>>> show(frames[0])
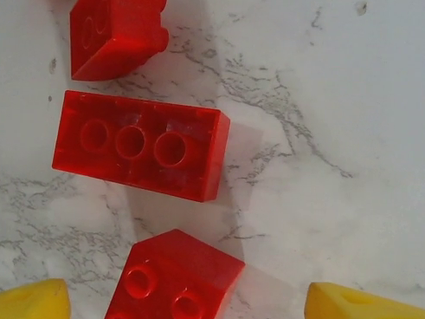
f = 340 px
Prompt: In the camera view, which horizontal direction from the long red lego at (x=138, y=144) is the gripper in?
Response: Right.

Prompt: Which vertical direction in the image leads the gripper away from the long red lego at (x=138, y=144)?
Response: Down.

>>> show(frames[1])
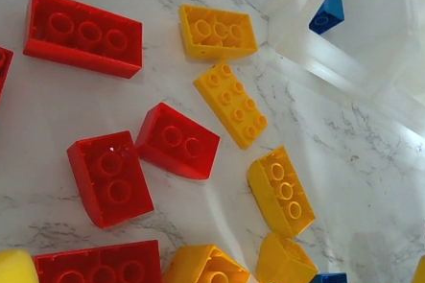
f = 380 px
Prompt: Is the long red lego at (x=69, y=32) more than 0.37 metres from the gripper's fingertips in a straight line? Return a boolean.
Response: False

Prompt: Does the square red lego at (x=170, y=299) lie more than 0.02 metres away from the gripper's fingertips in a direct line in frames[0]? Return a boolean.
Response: False

